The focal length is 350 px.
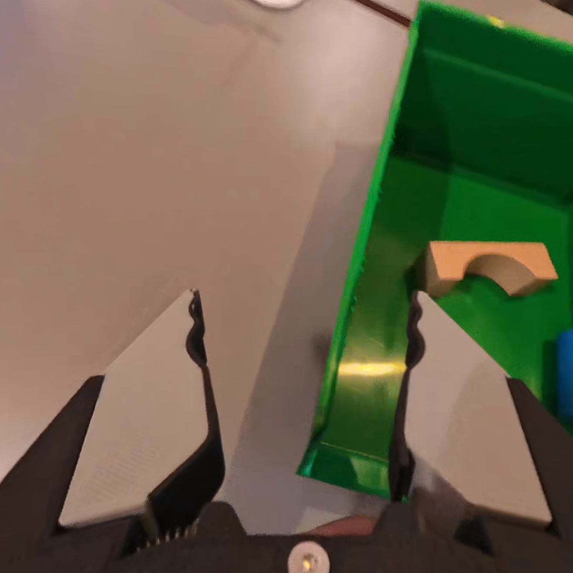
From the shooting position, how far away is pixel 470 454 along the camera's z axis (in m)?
0.064

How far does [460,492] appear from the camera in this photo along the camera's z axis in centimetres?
5.7

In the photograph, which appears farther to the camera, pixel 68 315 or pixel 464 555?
pixel 68 315

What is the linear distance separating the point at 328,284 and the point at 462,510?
206mm

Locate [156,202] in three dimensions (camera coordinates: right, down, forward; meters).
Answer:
(-0.095, -0.060, 0.277)

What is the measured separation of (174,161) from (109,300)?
0.409ft

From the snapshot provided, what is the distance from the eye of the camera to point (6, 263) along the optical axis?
244 mm

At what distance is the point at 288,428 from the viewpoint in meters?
0.210

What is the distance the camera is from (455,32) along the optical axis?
0.247 metres

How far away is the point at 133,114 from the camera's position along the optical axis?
314mm

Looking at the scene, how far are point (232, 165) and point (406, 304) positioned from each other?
17.8 centimetres

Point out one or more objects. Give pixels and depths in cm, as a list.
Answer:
- wooden arch block (491, 267): 26.0 cm
- grey bench (115, 131): 30.4 cm

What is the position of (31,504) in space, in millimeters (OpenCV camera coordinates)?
(-44, 38, 59)

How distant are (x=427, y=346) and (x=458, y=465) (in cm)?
3.8

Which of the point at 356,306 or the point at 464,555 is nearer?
the point at 464,555

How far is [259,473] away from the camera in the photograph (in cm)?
19.7

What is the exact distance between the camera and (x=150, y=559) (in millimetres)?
47
